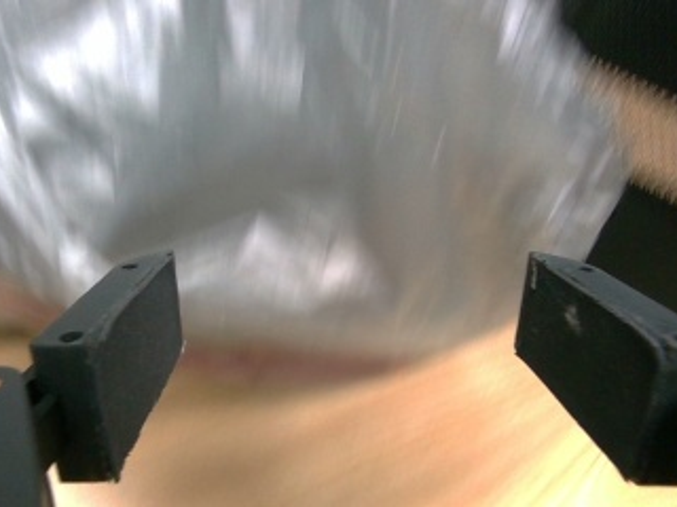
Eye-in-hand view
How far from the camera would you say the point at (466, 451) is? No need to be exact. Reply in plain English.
That's 200 millimetres.
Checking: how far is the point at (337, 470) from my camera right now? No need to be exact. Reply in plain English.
Somewhere near 185 millimetres.
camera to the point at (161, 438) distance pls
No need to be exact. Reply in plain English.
182 millimetres, roughly.
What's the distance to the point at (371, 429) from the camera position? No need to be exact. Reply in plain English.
The depth is 199 millimetres.
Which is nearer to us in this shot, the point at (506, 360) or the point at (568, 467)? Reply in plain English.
The point at (568, 467) is in front.
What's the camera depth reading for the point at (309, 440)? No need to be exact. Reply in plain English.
Approximately 192 millimetres.
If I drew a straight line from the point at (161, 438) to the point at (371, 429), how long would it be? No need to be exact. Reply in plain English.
Around 88 millimetres, point to point.
